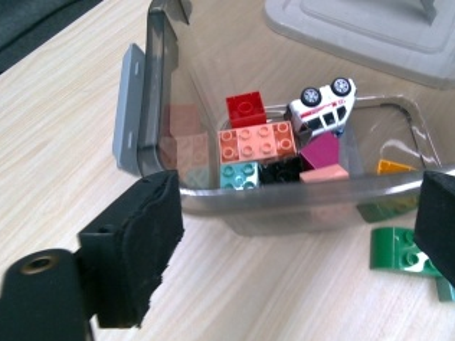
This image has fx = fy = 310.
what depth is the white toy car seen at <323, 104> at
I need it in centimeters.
About 25.9 centimeters.
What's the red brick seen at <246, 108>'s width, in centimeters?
About 3.2 centimeters.
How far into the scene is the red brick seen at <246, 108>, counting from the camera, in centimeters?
About 28.4 centimeters.
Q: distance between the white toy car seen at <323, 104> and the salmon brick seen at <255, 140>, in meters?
About 0.064 meters.
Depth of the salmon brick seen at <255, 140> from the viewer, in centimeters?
About 26.7 centimeters.
